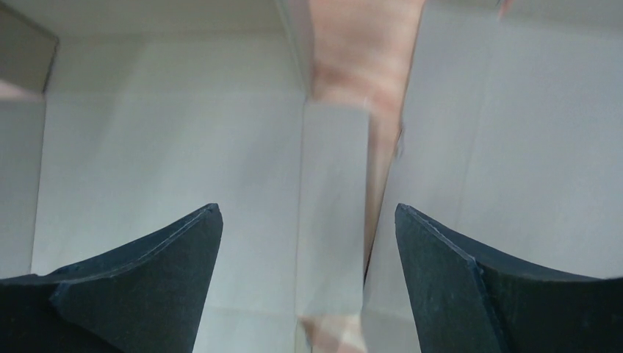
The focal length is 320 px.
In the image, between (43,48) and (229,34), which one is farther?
(43,48)

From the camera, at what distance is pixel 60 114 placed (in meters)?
0.30

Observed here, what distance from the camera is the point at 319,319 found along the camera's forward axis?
0.838 ft

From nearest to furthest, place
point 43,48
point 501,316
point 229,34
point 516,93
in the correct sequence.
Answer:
1. point 501,316
2. point 516,93
3. point 229,34
4. point 43,48

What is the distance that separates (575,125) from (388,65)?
0.491 ft

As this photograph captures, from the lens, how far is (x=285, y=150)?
0.879ft

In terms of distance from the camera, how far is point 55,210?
0.29 meters

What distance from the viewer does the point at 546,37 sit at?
0.25 meters

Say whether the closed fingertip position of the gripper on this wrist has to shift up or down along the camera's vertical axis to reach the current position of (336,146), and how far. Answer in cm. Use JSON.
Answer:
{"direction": "up", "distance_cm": 4.1}

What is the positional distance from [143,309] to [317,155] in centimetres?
19.8

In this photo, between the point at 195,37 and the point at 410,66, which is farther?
the point at 195,37

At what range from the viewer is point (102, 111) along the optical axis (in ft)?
0.96

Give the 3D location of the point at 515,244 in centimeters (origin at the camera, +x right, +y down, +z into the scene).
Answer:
(15.9, 5.4, 23.9)

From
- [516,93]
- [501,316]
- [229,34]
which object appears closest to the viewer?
[501,316]

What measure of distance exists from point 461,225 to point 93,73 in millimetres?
355

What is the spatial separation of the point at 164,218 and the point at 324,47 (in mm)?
204

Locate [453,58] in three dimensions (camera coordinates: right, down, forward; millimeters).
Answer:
(118, -94, 254)

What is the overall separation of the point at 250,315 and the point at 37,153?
0.836 ft

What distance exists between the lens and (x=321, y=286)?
25.7 centimetres

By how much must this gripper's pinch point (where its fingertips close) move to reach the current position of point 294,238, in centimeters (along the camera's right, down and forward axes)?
(-0.6, 3.5, 11.3)

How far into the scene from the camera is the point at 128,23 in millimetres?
291

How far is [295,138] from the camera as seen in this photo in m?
0.27

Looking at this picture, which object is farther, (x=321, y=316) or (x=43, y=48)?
(x=43, y=48)

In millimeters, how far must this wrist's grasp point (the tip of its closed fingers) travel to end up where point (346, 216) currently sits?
116

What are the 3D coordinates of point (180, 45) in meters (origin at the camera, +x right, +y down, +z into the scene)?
(-0.117, -0.118, 0.287)

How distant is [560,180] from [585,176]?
18 millimetres

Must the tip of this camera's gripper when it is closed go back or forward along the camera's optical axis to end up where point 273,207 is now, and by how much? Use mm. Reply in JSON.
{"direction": "forward", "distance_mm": 117}
